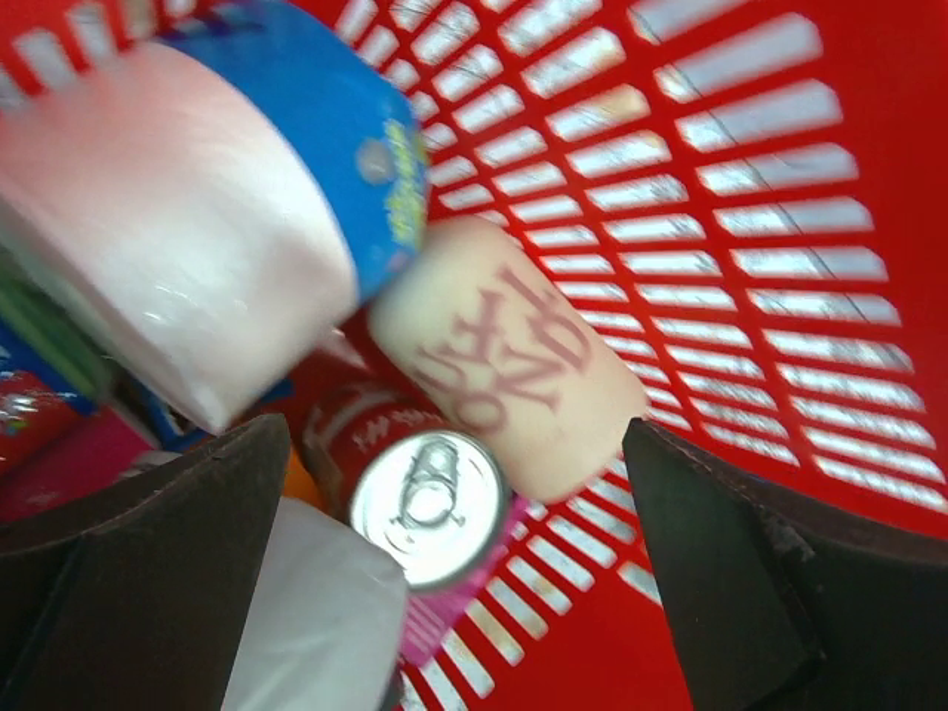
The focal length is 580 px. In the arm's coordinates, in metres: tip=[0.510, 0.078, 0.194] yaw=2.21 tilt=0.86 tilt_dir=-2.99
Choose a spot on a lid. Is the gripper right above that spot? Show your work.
Lid: pixel (430, 502)
Going straight down, the gripper lands at: (308, 355)
Gap right in the picture ≈ 0.023 m
Gap up in the picture ≈ -0.047 m
Picture right, in the arm's axes = (cos(yaw), sin(yaw)) = (cos(2.21), sin(2.21)) = (-0.597, 0.803)
Picture up, in the arm's axes = (-sin(yaw), cos(yaw)) = (-0.803, -0.597)
Move = gap right · picture right + gap up · picture up = 0.023 · (-0.597, 0.803) + (-0.047) · (-0.803, -0.597) = (0.024, 0.047) m
Target = tip + move = (0.510, 0.078) + (0.024, 0.047) = (0.534, 0.125) m
Distance to move = √(0.024² + 0.047²) = 0.053 m
Lined up (within 0.02 m)? 0.053 ≥ 0.02, so no
